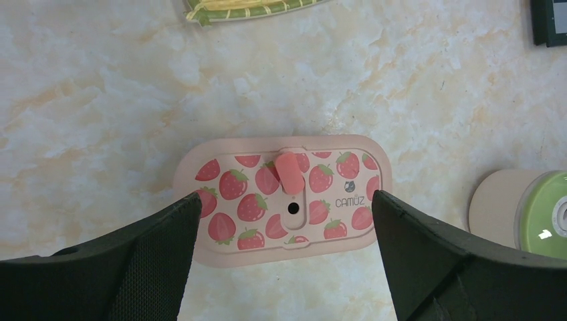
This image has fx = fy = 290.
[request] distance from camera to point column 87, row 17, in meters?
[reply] 0.243 meters
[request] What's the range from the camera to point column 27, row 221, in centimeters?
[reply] 23.5 centimeters
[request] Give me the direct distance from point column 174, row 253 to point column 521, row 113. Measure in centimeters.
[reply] 43.5 centimeters
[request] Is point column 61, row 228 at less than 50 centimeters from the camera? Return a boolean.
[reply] true
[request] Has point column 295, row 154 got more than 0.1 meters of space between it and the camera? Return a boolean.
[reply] true
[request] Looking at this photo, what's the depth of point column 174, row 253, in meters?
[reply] 0.111 meters
